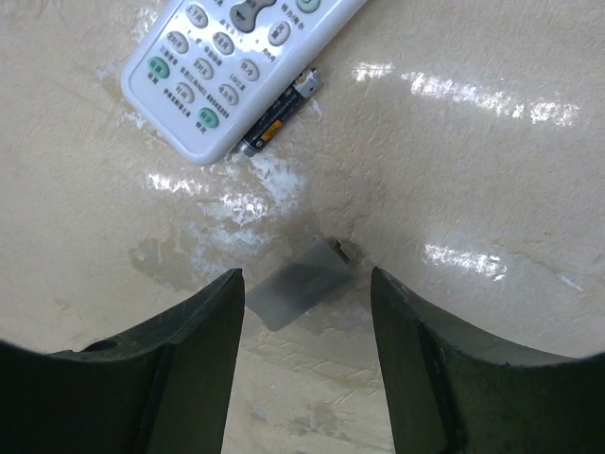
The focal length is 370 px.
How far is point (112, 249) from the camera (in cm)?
18.8
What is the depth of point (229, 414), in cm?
21.0
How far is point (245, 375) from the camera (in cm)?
19.9
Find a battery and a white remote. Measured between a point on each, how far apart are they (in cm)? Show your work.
Battery: pixel (280, 111), depth ≈ 14.5 cm
White remote: pixel (236, 65), depth ≈ 13.1 cm
Gap across the image ≈ 1.8 cm
Depth gap = 14.5 - 13.1 = 1.4 cm
Total distance = √(gap across the image² + depth gap²) = √(1.8² + 1.4²) = 2.3 cm
